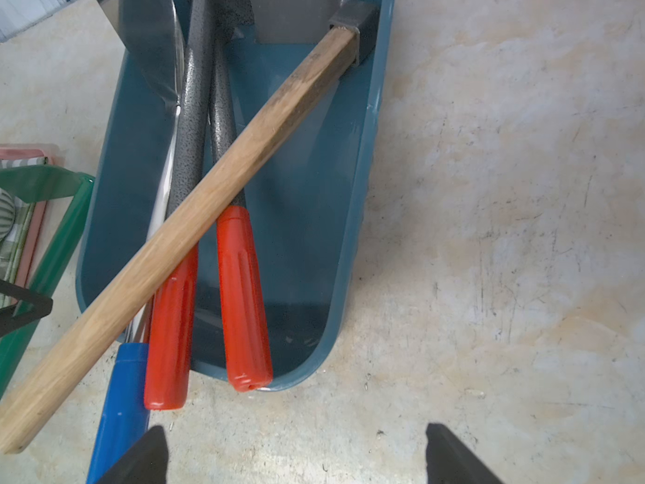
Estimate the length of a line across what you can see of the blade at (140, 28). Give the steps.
Actual span ~ 5.0 cm
Opposite edges: (121, 40), (174, 7)
Span in pixels = sqrt((174 - 121)**2 + (40 - 7)**2) = 62 px
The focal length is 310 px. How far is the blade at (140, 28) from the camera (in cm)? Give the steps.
Distance from the camera = focal length * actual span / span in pixels = 310 * 5.0 / 62 = 25.0 cm
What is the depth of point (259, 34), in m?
0.304
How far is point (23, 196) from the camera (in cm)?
39.5
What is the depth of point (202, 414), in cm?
28.8
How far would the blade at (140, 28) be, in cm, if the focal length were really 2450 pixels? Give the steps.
Distance from the camera = focal length * actual span / span in pixels = 2450 * 5.0 / 62 = 197.6 cm
